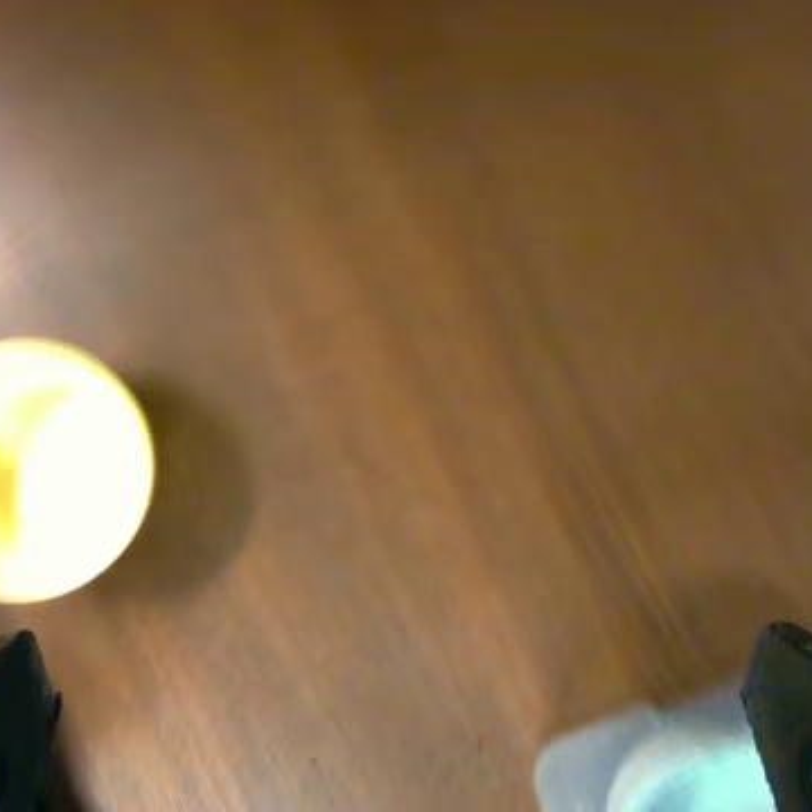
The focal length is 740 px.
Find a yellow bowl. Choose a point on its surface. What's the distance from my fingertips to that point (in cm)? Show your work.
Where the fingertips would meet: pixel (401, 667), depth ≈ 9.5 cm
Yellow bowl: pixel (23, 459), depth ≈ 38.5 cm
Forward = object depth - fingertip depth = 38.5 - 9.5 = 29.0 cm
Right of the fingertips ≈ -20.3 cm
Down from the fingertips ≈ -0.7 cm
Distance = √(forward² + right² + down²) = √(29.0² + (-20.3)² + (-0.7)²) = 35.4 cm
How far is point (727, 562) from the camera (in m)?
0.402
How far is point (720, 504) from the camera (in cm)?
40.1
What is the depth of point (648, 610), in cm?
40.1
